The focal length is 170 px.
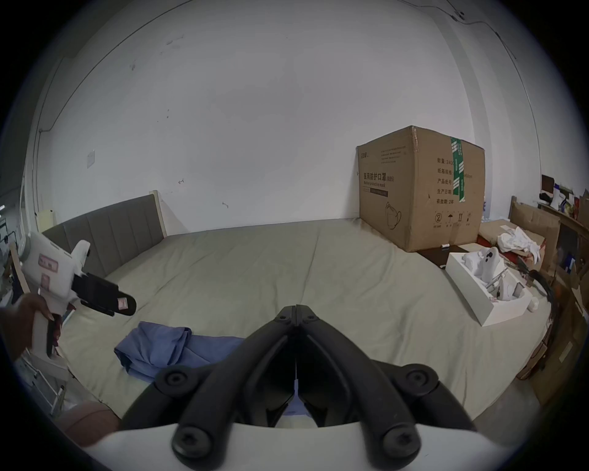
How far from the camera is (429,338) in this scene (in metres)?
0.239

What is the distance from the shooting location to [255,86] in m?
0.871

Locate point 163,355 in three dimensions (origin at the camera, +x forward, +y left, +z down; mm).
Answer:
(237, 272, 250)

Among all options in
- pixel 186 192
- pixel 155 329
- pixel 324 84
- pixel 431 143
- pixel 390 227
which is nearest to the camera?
pixel 155 329

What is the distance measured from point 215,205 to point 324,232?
0.775m

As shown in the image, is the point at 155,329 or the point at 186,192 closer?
the point at 155,329

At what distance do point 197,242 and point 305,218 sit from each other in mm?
713

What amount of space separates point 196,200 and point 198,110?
2.209 feet

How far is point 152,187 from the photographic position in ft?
3.480

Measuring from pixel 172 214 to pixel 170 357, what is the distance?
1218 mm

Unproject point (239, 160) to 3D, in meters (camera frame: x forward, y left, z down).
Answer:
(1.045, 0.365, -0.499)

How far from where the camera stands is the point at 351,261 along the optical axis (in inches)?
23.10

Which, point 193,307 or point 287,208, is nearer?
point 193,307

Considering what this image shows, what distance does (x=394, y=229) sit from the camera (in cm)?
70.6

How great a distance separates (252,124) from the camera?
3.172 ft

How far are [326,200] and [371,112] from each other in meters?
0.719

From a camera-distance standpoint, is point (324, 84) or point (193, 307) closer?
point (193, 307)

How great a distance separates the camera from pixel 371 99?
35.18 inches

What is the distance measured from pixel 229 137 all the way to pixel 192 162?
32.0 cm

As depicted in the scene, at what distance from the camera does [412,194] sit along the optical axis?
549 mm

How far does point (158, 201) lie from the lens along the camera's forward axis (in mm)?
1092

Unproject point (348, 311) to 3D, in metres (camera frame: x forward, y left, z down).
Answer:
(0.365, -0.125, 0.174)

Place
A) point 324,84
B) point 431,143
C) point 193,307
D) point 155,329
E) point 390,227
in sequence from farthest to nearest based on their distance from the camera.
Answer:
point 324,84, point 390,227, point 431,143, point 193,307, point 155,329
